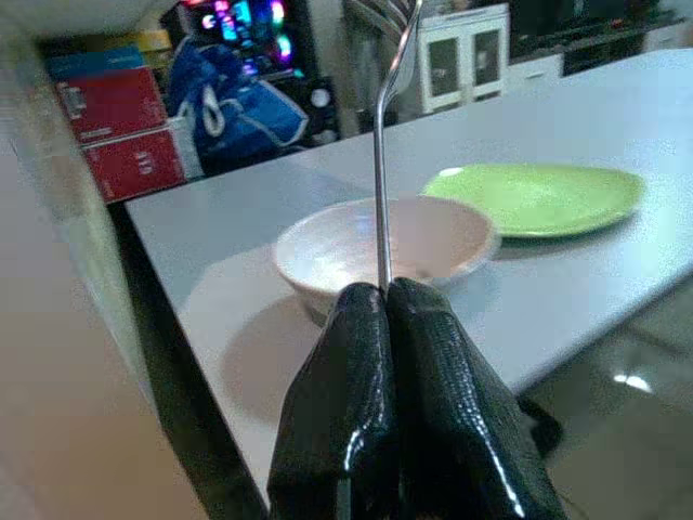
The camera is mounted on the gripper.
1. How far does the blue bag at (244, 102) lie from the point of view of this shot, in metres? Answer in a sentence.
The depth of the blue bag at (244, 102) is 0.907 metres.
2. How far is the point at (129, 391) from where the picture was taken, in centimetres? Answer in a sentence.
The camera sees the point at (129, 391) at a depth of 32.7 centimetres.
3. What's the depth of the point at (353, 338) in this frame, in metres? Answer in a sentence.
In camera coordinates, the point at (353, 338) has a depth of 0.071 metres.
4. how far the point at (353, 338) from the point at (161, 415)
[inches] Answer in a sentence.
The point at (353, 338) and the point at (161, 415) are 14.4 inches apart.
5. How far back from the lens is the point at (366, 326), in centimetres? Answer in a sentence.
Seen from the camera, the point at (366, 326) lies at a depth of 7.4 centimetres.
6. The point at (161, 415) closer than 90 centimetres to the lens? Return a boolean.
true
